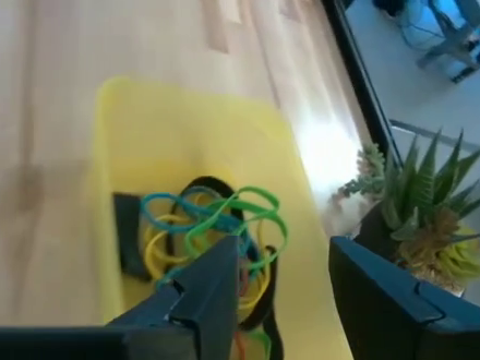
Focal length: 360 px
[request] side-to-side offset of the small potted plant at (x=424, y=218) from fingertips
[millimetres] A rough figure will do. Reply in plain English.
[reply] I'd say 106 mm to the right.
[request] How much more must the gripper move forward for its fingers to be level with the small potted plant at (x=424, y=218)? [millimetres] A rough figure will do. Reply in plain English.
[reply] 132 mm forward.
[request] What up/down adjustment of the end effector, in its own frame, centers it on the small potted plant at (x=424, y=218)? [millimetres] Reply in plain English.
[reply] Move 48 mm down.
